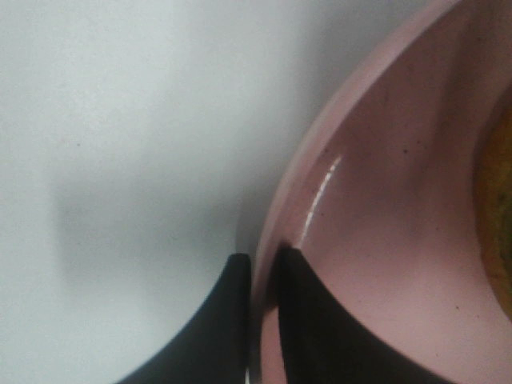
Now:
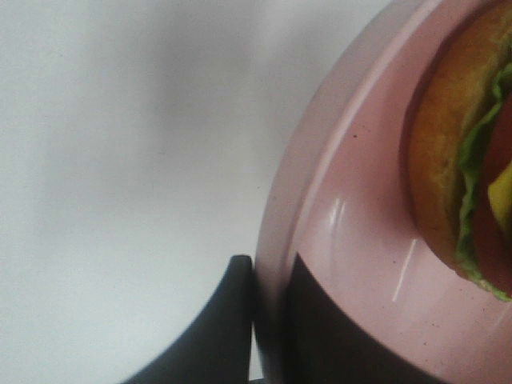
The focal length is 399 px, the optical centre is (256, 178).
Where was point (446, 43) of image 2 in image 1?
out of view
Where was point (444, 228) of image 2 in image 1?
out of view
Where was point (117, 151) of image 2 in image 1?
[168, 270]
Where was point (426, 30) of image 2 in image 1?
out of view
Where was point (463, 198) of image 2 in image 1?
out of view
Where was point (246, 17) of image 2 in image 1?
[378, 26]
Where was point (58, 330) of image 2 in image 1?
out of view
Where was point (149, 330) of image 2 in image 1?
out of view
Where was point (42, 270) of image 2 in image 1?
out of view
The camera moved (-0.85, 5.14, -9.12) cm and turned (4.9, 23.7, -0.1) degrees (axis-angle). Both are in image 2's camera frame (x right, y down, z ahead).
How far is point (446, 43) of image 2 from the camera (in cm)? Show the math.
Same point in image 1: out of view, so can't triangulate
Depth by eye: about 13.0 cm
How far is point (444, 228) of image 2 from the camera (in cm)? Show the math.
Same point in image 1: out of view, so can't triangulate
Depth by eye: about 13.4 cm
